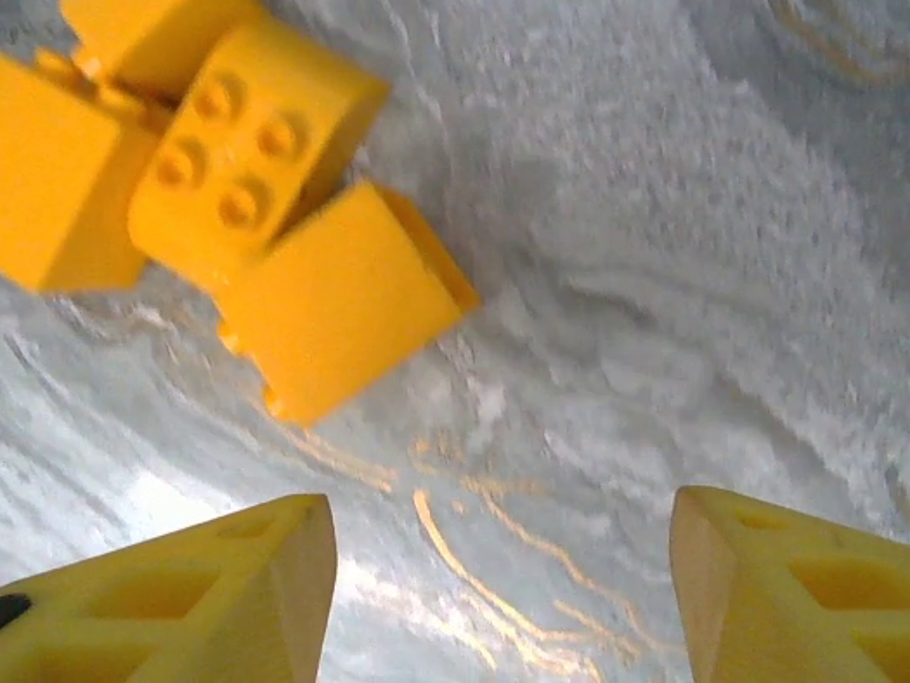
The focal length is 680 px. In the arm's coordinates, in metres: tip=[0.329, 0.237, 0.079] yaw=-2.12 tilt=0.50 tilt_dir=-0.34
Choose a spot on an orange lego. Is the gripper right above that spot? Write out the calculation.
Orange lego: at (361, 285)
Going straight down, the gripper lands at: (533, 436)
Error right in the picture ≈ -0.029 m
Error up in the picture ≈ 0.034 m
Picture right, in the arm's axes = (cos(yaw), sin(yaw)) = (cos(-2.12), sin(-2.12)) = (-0.522, -0.853)
Picture up, in the arm's axes = (-sin(yaw), cos(yaw)) = (0.853, -0.522)
Move = error right × picture right + error up × picture up = -0.029 × (-0.522, -0.853) + 0.034 × (0.853, -0.522) = (0.044, 0.007) m
Goal = tip + move = (0.329, 0.237) + (0.044, 0.007) = (0.373, 0.244) m
Distance to move = √(0.044² + 0.007²) = 0.045 m
Lined up (within 0.02 m)? 0.045 ≥ 0.02, so no
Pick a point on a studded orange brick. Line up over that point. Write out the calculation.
Studded orange brick: at (273, 120)
Going straight down, the gripper lands at: (533, 436)
Error right in the picture ≈ -0.050 m
Error up in the picture ≈ 0.068 m
Picture right, in the arm's axes = (cos(yaw), sin(yaw)) = (cos(-2.12), sin(-2.12)) = (-0.522, -0.853)
Picture up, in the arm's axes = (-sin(yaw), cos(yaw)) = (0.853, -0.522)
Move = error right × picture right + error up × picture up = -0.050 × (-0.522, -0.853) + 0.068 × (0.853, -0.522) = (0.084, 0.007) m
Goal = tip + move = (0.329, 0.237) + (0.084, 0.007) = (0.413, 0.244) m
Distance to move = √(0.084² + 0.007²) = 0.084 m
Already lined up (within 0.02 m)? 0.084 ≥ 0.02, so no
